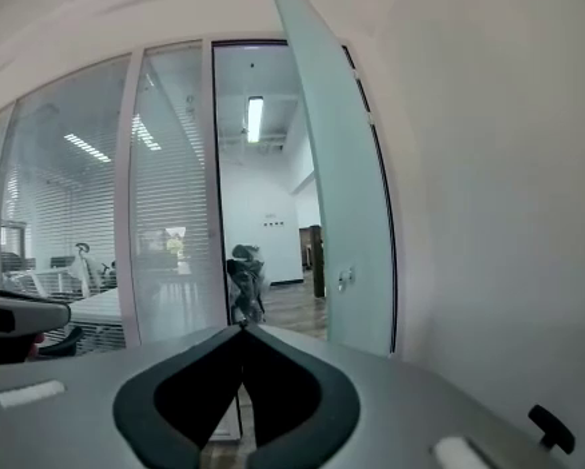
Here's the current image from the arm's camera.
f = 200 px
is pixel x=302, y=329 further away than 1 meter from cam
Yes.
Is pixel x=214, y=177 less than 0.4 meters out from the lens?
No.
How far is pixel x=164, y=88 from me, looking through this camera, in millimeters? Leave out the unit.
756
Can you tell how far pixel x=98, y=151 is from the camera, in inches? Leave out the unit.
25.8
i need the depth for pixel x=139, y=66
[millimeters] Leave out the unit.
703
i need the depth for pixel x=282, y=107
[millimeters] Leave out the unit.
3172
